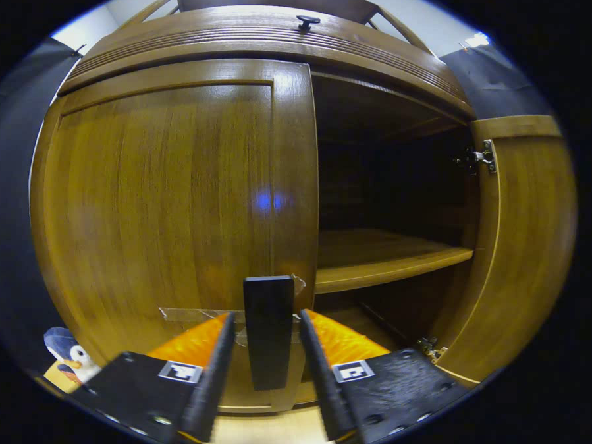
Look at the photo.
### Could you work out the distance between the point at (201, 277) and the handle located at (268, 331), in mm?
64

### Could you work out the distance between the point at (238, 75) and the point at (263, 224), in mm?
141

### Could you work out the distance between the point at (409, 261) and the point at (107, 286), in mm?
300

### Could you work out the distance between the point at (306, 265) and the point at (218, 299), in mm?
72

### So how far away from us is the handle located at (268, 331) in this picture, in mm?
120

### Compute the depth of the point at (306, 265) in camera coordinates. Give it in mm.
151

